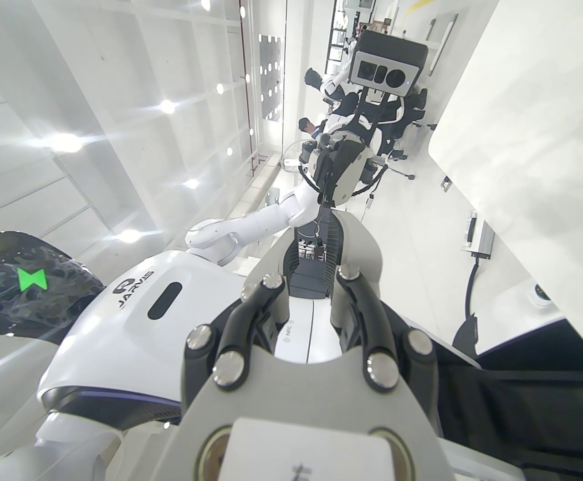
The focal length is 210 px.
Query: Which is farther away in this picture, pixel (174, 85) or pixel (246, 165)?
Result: pixel (246, 165)
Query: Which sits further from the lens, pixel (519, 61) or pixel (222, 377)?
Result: pixel (519, 61)
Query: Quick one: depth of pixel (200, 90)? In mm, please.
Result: 4805
